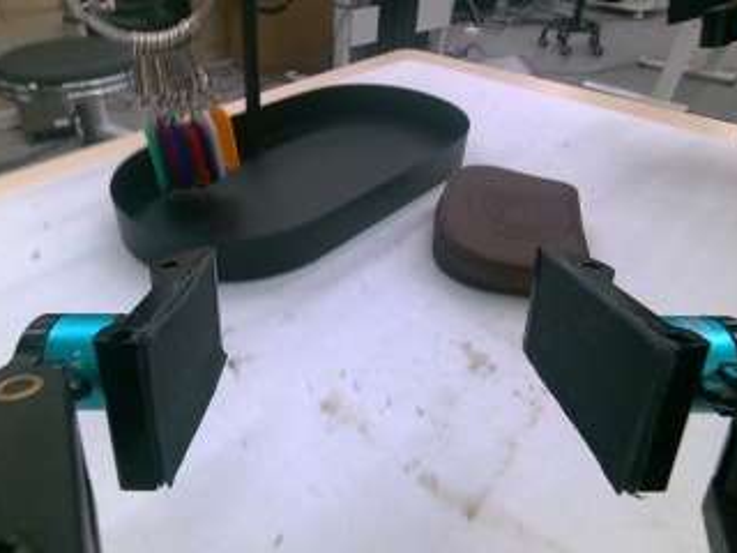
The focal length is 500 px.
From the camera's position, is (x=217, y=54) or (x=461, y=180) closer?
(x=461, y=180)

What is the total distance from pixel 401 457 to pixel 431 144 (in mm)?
306

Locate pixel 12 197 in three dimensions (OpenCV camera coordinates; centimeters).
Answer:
(-25.2, -5.6, 33.3)

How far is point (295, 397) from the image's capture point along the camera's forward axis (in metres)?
0.220

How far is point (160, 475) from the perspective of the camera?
7.5 centimetres

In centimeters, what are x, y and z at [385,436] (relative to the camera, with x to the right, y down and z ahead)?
(0.7, 6.6, 20.8)

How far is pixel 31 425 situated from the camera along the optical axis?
0.057m

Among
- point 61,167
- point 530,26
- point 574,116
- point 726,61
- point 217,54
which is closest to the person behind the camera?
point 61,167

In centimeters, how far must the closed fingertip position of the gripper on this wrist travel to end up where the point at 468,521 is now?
11.2

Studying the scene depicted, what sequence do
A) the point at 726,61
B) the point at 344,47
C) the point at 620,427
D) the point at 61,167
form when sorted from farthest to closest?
the point at 726,61 > the point at 344,47 > the point at 61,167 > the point at 620,427

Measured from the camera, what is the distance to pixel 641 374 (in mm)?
75

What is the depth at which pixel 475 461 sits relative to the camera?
20.2 cm

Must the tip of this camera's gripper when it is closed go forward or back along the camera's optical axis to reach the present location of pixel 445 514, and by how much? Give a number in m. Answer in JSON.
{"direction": "forward", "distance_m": 0.070}

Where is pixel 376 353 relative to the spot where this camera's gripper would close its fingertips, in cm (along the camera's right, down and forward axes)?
(0.3, 3.0, 13.0)

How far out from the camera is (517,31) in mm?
3450

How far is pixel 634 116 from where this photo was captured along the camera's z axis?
541mm

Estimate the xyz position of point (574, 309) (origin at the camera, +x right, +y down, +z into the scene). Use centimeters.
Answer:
(3.7, 0.6, 9.3)

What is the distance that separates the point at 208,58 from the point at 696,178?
2.719 meters

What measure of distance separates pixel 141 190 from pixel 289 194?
4.00 inches

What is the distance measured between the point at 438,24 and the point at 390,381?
2.682 m

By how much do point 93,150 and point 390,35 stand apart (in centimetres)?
112.0

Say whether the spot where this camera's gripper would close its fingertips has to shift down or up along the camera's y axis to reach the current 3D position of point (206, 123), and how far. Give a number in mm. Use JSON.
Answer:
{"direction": "up", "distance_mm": 101}

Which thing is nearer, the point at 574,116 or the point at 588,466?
the point at 588,466

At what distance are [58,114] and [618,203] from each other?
2171mm

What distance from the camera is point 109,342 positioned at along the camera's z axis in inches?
2.70

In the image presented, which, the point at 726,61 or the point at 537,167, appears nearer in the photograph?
the point at 537,167

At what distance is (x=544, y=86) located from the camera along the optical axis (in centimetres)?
64.6
